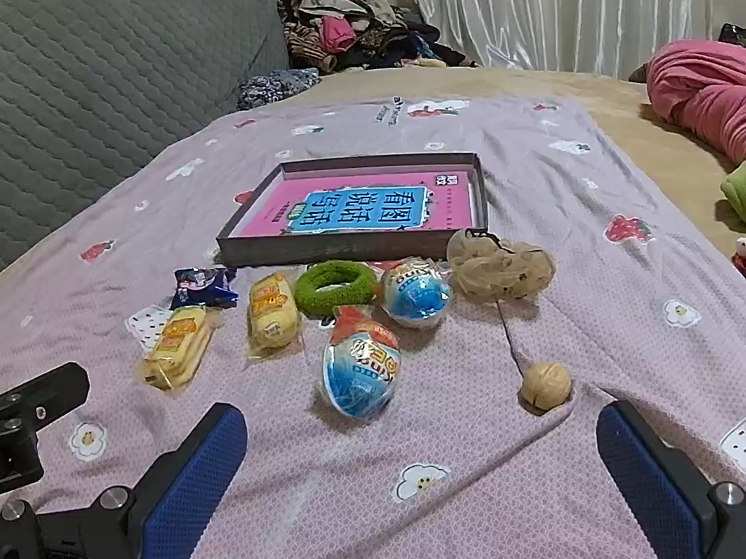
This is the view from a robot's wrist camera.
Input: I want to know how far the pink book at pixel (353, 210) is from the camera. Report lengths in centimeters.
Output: 53.0
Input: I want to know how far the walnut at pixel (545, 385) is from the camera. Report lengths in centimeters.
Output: 26.2
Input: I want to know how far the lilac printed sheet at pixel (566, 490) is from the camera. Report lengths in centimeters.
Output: 21.3
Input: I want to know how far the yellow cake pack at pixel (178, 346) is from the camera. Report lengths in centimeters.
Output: 29.6
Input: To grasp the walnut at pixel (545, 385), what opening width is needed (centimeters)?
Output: 3.7
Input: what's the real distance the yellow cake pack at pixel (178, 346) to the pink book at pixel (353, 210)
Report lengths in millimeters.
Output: 295
